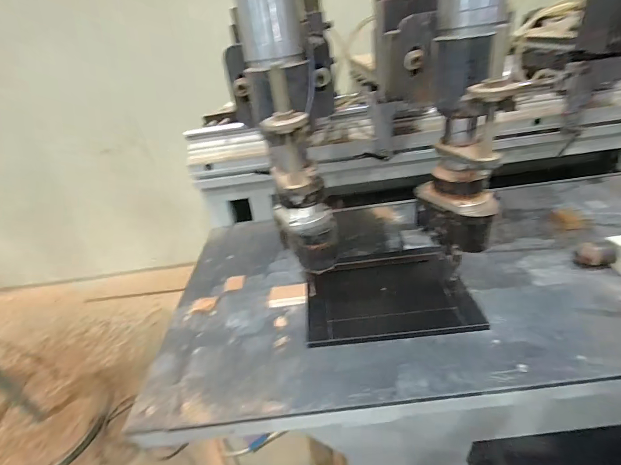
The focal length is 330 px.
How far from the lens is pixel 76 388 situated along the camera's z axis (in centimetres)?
137.6

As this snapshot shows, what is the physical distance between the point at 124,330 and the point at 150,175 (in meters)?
0.962

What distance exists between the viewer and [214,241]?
86.5 cm

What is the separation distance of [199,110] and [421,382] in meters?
2.096

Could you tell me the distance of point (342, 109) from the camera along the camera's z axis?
0.773 metres

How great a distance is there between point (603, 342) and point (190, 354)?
628mm

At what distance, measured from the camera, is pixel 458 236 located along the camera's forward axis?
54.0 centimetres

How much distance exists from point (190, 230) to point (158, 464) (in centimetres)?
148.4

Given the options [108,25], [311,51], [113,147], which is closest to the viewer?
[311,51]

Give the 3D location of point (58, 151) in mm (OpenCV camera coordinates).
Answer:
(-1368, -444, 1795)

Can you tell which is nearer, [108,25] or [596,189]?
[596,189]

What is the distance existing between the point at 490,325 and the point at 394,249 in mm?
249

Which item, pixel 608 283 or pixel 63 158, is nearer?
pixel 608 283

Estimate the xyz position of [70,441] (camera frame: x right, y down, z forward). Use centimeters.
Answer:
(-85.4, 74.2, 121.0)

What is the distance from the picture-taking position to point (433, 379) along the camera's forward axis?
1.541ft

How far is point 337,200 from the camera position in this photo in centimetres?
112.1

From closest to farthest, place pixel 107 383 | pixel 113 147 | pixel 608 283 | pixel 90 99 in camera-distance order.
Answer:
pixel 608 283 < pixel 107 383 < pixel 90 99 < pixel 113 147

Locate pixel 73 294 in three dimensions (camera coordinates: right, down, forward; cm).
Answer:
(-135.3, 34.7, 190.8)

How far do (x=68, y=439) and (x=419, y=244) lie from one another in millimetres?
1404

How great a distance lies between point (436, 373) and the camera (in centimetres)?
47.7

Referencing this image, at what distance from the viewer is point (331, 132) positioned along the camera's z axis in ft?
2.646

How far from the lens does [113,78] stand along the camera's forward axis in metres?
1.719

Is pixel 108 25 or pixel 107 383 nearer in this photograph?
pixel 107 383
